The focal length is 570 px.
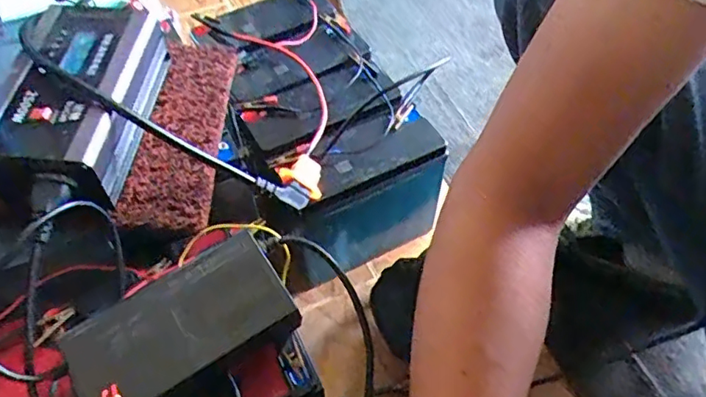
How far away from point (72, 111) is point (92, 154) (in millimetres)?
43

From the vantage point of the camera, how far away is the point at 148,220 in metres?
0.467

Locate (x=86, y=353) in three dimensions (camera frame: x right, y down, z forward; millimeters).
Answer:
(-178, 104, 382)

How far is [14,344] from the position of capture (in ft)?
1.487

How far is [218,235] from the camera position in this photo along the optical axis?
0.497m

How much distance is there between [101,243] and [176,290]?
0.343 ft

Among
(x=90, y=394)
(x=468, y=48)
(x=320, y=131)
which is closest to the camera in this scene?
(x=90, y=394)

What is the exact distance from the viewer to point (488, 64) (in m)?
0.874

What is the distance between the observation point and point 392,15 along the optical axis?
0.952 meters

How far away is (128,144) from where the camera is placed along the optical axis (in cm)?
47.4

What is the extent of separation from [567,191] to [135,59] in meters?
0.360

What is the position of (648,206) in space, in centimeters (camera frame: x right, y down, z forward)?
(24.4, 0.7, 47.5)

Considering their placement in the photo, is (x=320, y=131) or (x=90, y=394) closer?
(x=90, y=394)

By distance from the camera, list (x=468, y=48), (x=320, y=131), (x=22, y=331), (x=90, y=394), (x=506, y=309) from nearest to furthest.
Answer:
(x=506, y=309) → (x=90, y=394) → (x=22, y=331) → (x=320, y=131) → (x=468, y=48)

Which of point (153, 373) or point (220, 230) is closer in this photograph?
point (153, 373)

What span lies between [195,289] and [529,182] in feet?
0.781

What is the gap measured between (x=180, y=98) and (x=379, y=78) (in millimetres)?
224

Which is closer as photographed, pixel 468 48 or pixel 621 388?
pixel 621 388

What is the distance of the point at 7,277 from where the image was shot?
0.451 metres

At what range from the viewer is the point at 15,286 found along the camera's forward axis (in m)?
0.458

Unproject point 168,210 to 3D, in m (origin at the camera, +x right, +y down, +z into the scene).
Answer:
(-0.152, 0.010, 0.472)

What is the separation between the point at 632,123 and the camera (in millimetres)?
321

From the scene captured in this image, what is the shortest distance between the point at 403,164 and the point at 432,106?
0.267 m
